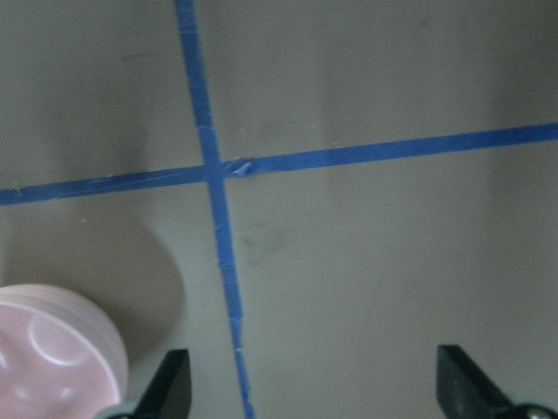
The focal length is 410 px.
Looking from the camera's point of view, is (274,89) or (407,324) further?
(407,324)

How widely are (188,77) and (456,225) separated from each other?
0.591 ft

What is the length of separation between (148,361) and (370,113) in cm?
22.3

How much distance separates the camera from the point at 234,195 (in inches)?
9.56

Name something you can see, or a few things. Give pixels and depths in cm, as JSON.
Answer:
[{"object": "bowl", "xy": [49, 363], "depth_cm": 26.9}]

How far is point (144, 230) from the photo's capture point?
251 mm

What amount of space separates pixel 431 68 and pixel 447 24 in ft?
0.07

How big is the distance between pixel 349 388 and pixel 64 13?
0.29 meters

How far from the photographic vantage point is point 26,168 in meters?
0.24

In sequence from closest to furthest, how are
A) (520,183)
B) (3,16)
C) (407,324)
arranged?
1. (3,16)
2. (520,183)
3. (407,324)

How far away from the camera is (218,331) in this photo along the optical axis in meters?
0.28

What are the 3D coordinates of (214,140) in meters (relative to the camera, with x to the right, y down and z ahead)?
(-0.037, -0.041, 0.232)

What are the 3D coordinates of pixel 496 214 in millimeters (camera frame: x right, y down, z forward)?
(132, 2, 246)

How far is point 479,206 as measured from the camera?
24.4 cm

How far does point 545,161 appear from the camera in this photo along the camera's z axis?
23.5cm

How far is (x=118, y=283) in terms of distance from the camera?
26.3 centimetres

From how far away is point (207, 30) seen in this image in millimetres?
212

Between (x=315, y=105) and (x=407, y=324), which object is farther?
(x=407, y=324)
